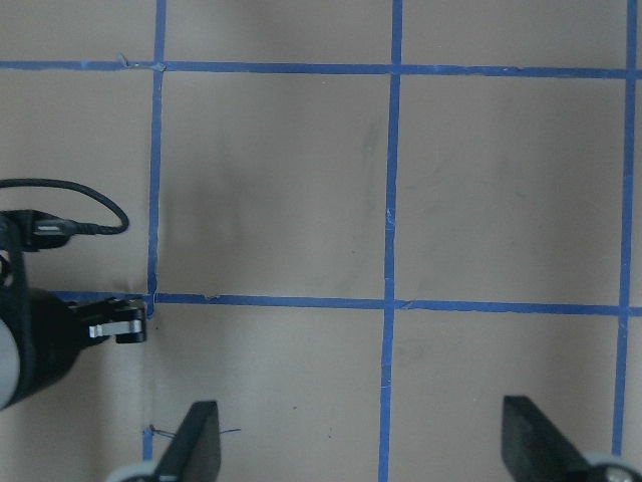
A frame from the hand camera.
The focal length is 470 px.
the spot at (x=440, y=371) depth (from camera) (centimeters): 47.8
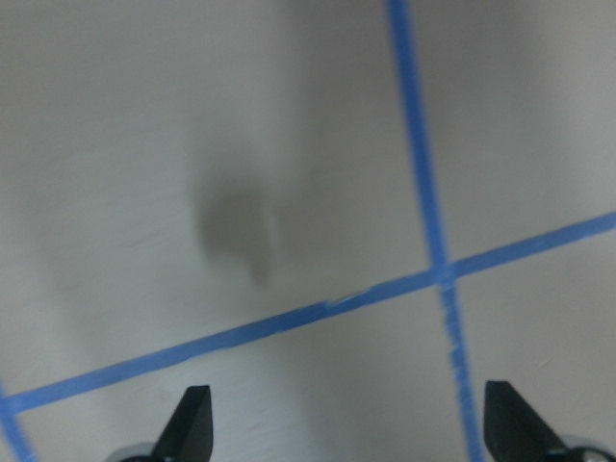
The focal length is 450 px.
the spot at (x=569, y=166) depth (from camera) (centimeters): 23.7
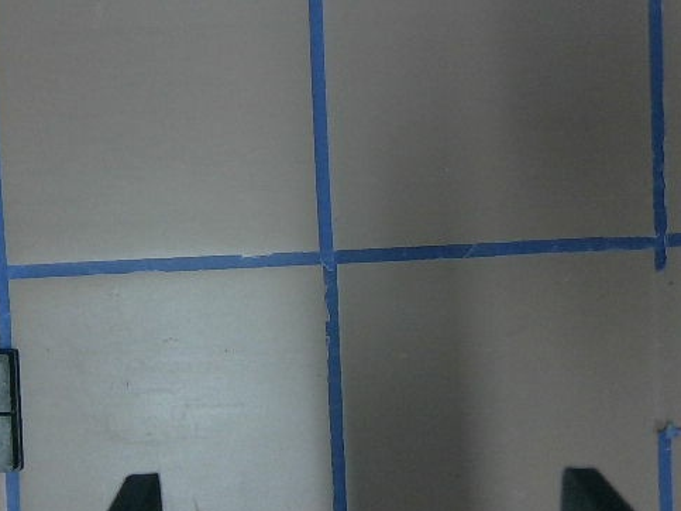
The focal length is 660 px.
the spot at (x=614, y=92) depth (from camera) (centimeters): 47.0
